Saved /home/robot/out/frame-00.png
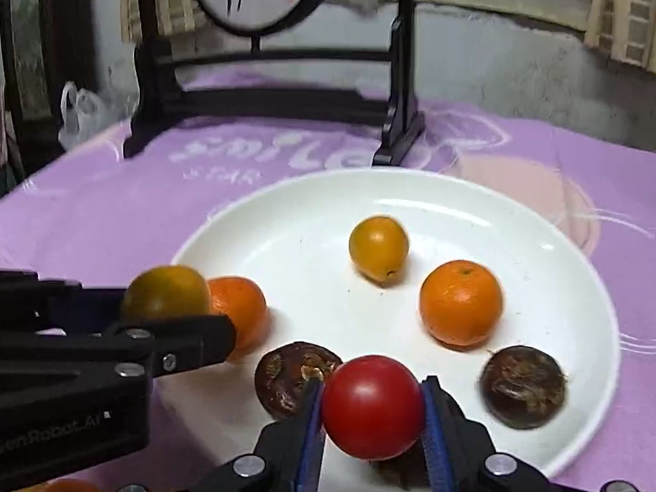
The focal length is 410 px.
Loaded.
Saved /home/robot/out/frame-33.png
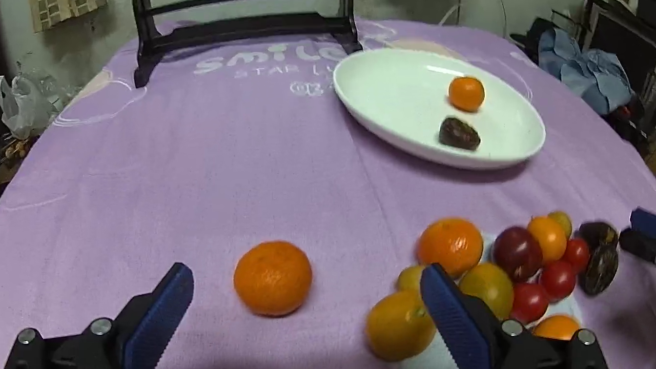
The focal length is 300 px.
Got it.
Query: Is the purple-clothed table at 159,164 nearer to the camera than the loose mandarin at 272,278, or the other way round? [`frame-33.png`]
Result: Measured from the camera, the closer of the loose mandarin at 272,278 and the purple-clothed table at 159,164 is the loose mandarin.
